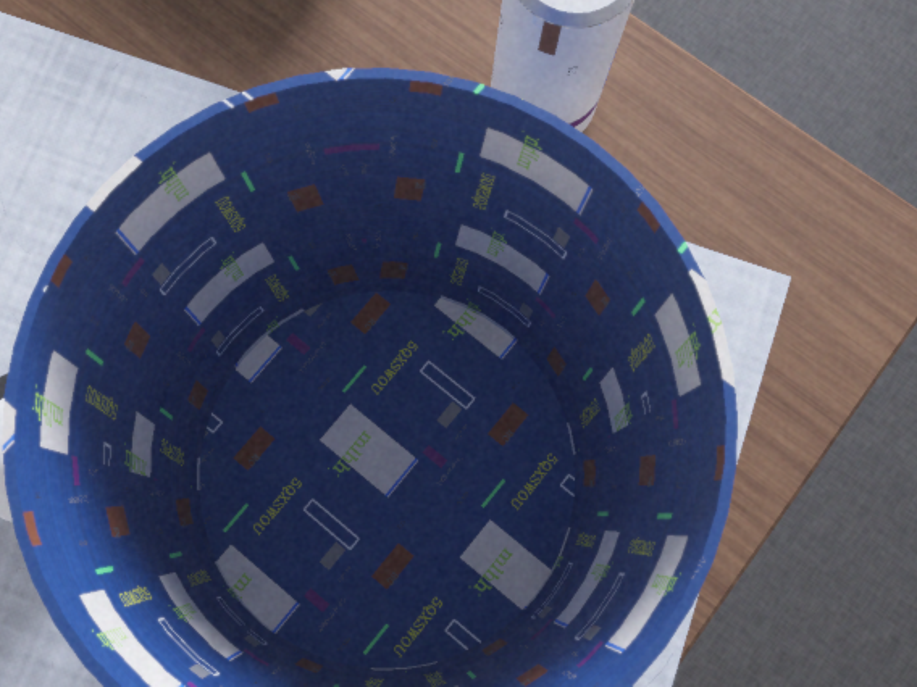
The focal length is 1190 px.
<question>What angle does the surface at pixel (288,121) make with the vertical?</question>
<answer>5°</answer>
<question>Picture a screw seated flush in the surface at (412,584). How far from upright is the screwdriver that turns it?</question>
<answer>0°</answer>
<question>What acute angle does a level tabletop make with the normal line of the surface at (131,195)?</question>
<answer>5°</answer>
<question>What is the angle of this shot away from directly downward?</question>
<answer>12°</answer>
